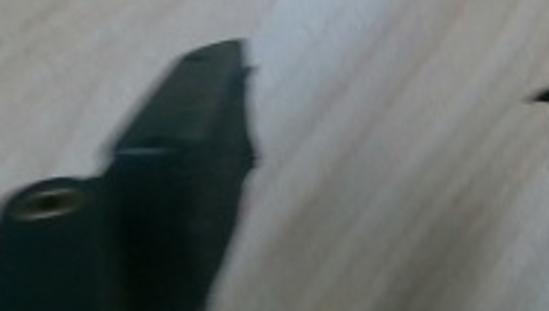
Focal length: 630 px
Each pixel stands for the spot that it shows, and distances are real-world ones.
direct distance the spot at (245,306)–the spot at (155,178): 5.5 cm
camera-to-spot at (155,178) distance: 7.5 cm
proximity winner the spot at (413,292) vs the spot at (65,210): the spot at (65,210)
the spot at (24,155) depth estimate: 13.9 cm
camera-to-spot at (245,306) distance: 12.4 cm
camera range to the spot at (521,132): 12.7 cm
